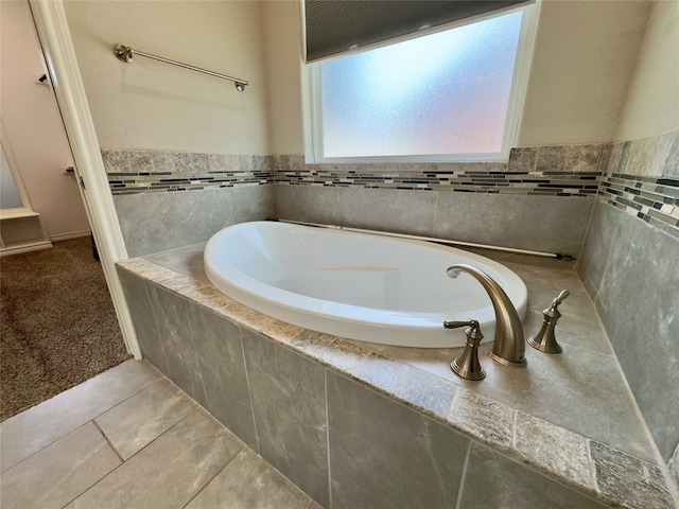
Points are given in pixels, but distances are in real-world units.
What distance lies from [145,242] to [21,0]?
3478mm

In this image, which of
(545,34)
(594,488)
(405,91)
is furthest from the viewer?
(405,91)

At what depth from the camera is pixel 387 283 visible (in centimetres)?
147

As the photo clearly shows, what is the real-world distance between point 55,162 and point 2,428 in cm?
341

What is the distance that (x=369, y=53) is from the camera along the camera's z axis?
153cm

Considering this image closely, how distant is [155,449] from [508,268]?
156 cm

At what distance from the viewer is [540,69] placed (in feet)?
3.56

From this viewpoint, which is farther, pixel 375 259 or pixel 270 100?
pixel 270 100

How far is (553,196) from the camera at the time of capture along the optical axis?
1180mm

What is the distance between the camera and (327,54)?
158 centimetres

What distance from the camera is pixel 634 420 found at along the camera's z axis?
0.51 metres

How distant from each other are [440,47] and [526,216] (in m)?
0.93

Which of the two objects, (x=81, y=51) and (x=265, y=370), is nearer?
(x=265, y=370)

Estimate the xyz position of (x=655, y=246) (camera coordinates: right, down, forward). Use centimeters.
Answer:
(72, -2, 61)

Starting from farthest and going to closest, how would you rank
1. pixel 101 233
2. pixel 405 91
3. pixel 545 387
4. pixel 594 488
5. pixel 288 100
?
1. pixel 288 100
2. pixel 405 91
3. pixel 101 233
4. pixel 545 387
5. pixel 594 488

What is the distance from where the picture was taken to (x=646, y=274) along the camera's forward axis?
2.05ft

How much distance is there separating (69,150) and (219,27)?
1.05 meters

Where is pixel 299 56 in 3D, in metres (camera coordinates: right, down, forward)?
(-0.25, -1.23, 1.67)

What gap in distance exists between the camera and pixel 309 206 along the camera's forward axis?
1.92m

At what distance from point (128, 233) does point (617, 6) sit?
2198 mm

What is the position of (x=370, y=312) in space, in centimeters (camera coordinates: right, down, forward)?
(9, 16, 74)

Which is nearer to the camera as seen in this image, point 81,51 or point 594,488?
point 594,488

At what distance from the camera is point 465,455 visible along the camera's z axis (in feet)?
1.60
